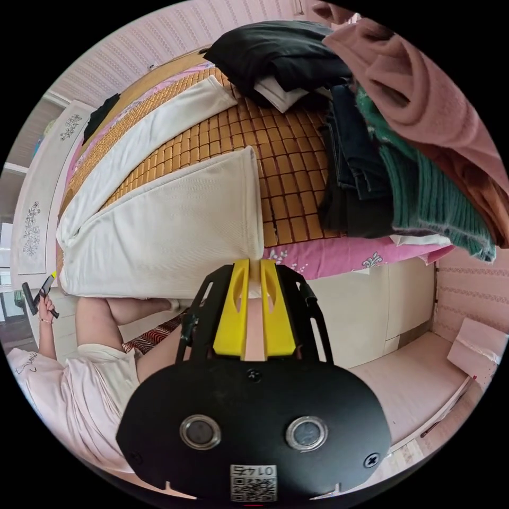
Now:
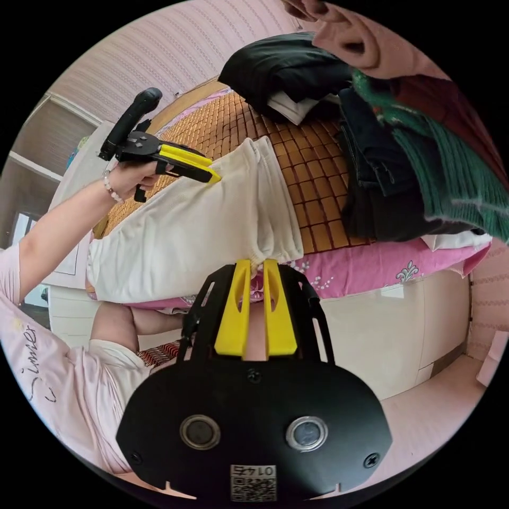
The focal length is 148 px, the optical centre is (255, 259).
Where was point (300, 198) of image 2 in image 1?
[281, 190]
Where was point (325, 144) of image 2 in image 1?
[308, 136]
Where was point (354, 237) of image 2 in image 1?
[328, 230]
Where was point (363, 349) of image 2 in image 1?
[332, 321]
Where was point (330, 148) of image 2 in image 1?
[313, 142]
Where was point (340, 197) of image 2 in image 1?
[317, 192]
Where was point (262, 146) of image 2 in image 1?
moved
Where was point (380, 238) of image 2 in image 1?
[351, 234]
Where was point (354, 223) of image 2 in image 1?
[329, 219]
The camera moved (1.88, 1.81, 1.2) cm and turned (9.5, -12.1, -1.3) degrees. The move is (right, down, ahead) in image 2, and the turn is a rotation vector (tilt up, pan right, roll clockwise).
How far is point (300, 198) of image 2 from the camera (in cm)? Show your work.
Same point in image 1: (281, 190)
Lens distortion: small
Corrected for the turn = (281, 190) rotated by (-9.5, 12.1, 1.3) degrees = (314, 216)
Parallax in y = 216 - 198 = 18 px
Pixels from centre = 216 - 259 = -43 px
Depth = (focal length * move down - pixels from centre * move ahead) / parallax = (148 * 1.81 - (-43) * 1.2) / 18 = (267.88 - (-51.6)) / 18 = 319.48 / 18 = 17.7 cm
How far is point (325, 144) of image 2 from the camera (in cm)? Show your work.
Same point in image 1: (308, 136)
Lens distortion: too large to triangulate
Depth by eye: about 17.9 cm
